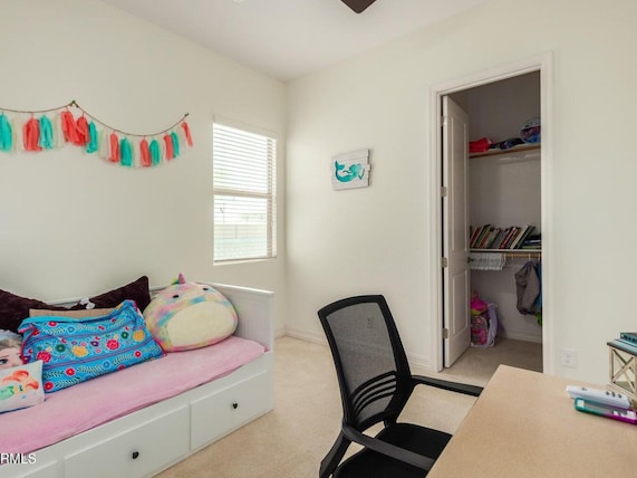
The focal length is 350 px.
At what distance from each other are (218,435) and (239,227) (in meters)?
1.96

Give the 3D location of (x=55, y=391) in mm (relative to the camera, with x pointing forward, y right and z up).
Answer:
(1620, -1218, -704)

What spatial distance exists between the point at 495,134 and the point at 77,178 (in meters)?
3.91

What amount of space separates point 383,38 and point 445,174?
1.30 m

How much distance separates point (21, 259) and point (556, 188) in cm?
342

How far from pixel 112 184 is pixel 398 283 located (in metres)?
2.41

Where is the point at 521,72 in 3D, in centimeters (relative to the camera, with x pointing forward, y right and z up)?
(250, 142, 116)

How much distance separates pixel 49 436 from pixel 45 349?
50cm

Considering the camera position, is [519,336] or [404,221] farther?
[519,336]

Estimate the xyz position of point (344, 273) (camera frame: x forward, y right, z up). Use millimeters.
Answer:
(3489, 252, -334)

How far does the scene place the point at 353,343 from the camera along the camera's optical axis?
1241 millimetres

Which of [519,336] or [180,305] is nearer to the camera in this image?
[180,305]

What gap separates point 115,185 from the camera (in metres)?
2.56

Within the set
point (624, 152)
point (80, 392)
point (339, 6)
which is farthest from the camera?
point (339, 6)

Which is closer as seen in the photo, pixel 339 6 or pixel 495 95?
pixel 339 6

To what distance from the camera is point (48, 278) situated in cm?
223

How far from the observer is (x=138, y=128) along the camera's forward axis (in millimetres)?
2691

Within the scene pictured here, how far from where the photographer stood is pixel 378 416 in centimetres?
127

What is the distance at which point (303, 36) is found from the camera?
2.97 m

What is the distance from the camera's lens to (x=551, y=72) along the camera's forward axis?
7.77ft

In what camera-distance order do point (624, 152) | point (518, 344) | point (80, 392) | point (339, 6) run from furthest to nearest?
point (518, 344) > point (339, 6) > point (624, 152) > point (80, 392)

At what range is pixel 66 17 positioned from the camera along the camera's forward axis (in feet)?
7.54

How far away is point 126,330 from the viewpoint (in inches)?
79.3
